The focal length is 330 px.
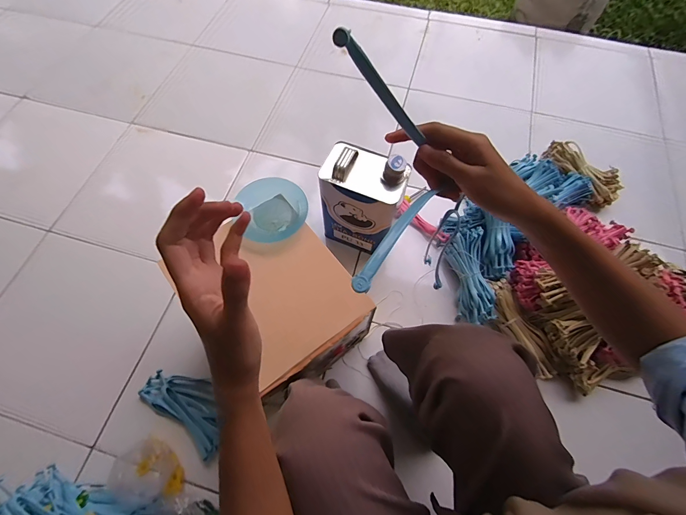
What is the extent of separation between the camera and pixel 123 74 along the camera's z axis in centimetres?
111.3

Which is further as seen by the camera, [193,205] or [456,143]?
[456,143]

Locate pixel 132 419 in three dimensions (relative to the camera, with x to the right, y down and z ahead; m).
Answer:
(-0.440, 0.339, 0.686)

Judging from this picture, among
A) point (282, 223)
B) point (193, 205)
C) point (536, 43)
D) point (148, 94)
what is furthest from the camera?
point (536, 43)

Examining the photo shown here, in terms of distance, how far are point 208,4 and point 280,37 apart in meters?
0.287

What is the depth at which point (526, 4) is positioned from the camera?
136.1 centimetres

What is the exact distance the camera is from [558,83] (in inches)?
48.41

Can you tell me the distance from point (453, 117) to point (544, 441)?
0.993 meters

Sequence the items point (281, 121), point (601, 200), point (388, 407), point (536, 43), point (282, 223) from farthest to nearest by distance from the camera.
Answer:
point (281, 121)
point (536, 43)
point (601, 200)
point (388, 407)
point (282, 223)

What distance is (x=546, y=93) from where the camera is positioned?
48.71 inches

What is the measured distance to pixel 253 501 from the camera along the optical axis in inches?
9.98

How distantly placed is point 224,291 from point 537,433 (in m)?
0.334

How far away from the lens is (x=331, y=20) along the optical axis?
1137 millimetres

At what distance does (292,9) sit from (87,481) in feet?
5.089

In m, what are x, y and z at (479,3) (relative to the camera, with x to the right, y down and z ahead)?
(0.695, -1.293, 1.671)

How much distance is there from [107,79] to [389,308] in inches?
47.54

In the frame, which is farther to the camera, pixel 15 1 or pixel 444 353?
pixel 15 1

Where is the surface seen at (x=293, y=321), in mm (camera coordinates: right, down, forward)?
(-79, 102, 525)

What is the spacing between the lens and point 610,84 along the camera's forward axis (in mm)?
1182

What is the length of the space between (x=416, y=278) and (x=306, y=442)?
1.730 ft

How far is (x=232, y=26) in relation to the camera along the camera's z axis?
1.331 m

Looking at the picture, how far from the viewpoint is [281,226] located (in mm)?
572
